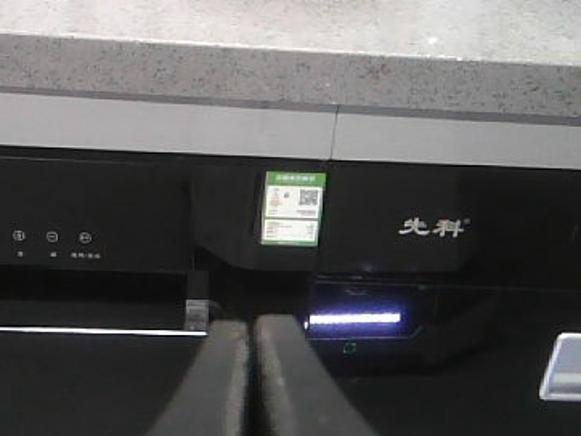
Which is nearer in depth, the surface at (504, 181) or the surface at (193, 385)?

The surface at (193, 385)

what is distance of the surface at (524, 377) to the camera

Approx. 28 in

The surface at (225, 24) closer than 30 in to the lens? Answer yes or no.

Yes

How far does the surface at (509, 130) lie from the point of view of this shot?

Approx. 23 in

